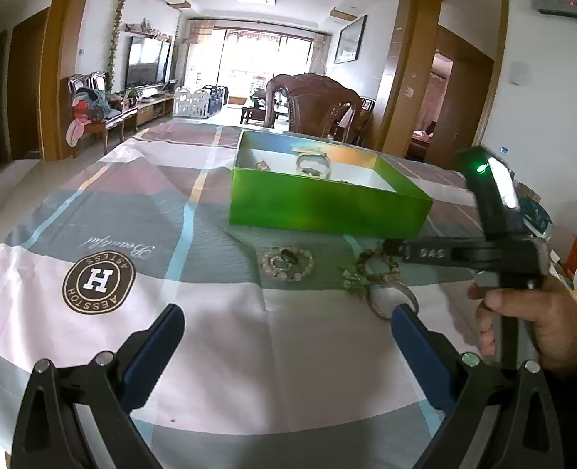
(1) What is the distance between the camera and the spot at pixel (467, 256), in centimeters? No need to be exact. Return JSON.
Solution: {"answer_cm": 16}
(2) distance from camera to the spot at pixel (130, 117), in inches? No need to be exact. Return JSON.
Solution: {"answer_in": 108}
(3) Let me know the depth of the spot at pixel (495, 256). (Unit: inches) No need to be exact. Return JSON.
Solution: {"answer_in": 6}
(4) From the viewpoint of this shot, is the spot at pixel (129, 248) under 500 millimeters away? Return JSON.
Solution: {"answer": true}
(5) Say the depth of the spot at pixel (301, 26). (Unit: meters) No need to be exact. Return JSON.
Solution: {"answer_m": 4.37}
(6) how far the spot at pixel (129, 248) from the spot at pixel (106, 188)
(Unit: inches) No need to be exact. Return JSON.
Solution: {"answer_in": 7}
